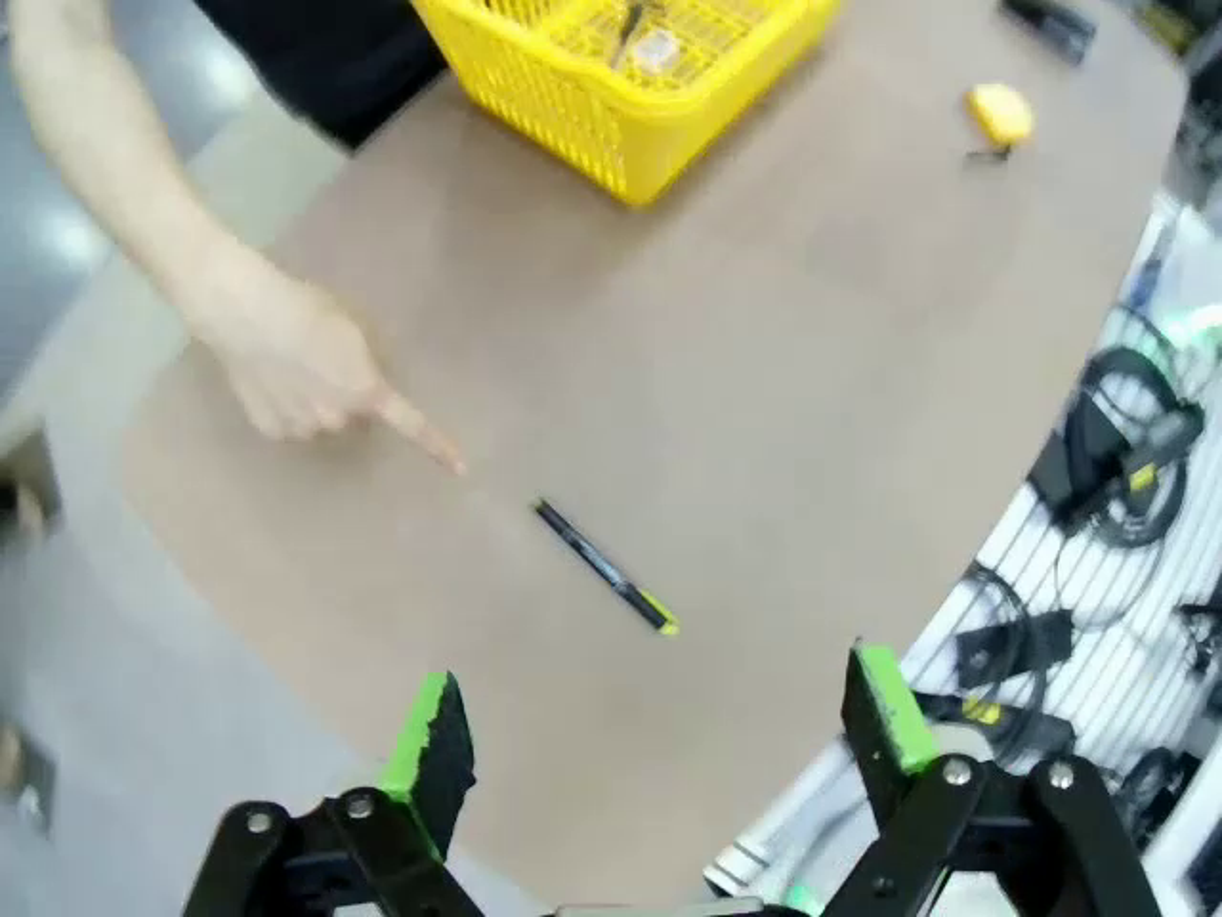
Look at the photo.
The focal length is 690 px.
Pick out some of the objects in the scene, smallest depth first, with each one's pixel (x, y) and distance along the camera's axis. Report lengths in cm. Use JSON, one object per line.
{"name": "yellow plastic basket", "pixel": [632, 113], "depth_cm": 32.5}
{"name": "black marker pen", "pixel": [648, 606], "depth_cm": 47.0}
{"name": "black plastic object", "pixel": [995, 721], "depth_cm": 57.8}
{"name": "coiled black cable", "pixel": [1024, 639], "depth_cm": 59.9}
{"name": "black plastic object", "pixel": [1005, 650], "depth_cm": 60.0}
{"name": "coiled black cable", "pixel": [1121, 524], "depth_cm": 62.3}

